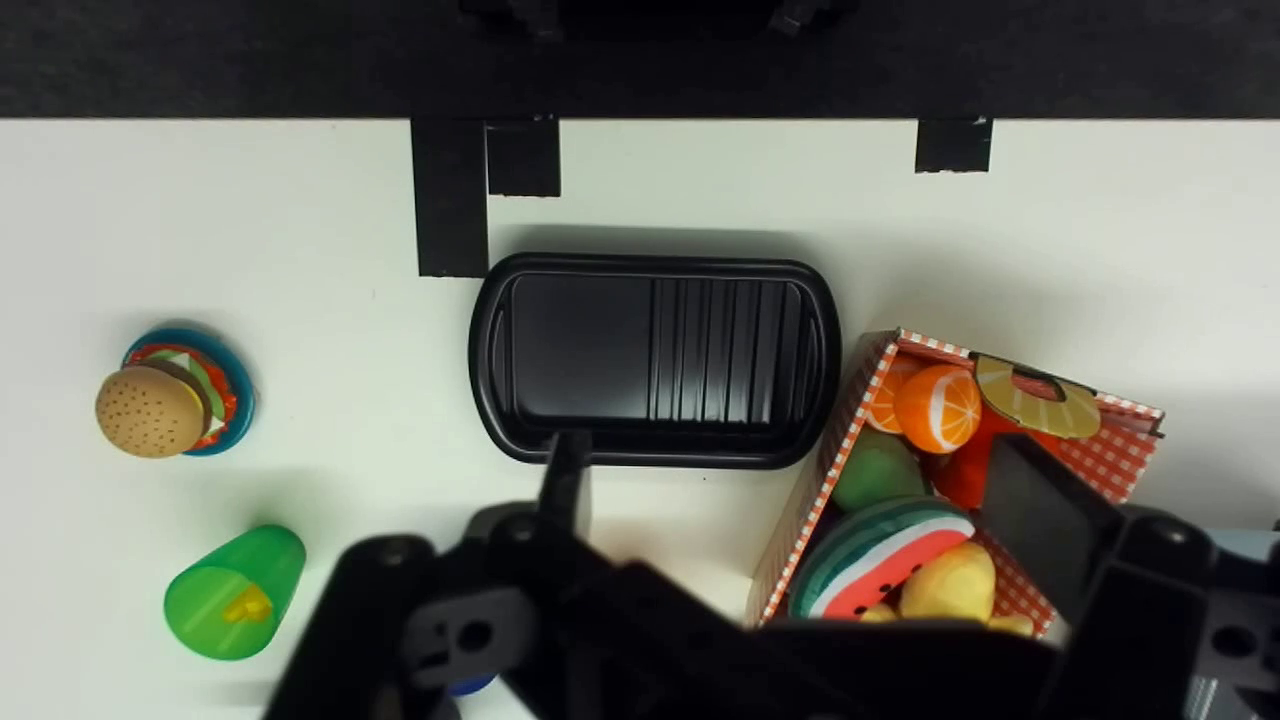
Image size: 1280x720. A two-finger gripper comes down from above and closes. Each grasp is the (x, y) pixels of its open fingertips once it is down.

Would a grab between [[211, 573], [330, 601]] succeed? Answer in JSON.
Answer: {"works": false, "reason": "finger_hits_object"}

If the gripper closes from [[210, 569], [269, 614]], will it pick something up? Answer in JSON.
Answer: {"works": false, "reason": "too_narrow"}

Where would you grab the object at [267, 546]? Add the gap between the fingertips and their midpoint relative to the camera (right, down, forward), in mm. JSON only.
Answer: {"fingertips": [[189, 555], [289, 628]], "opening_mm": 90, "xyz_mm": [-299, 172, 545]}

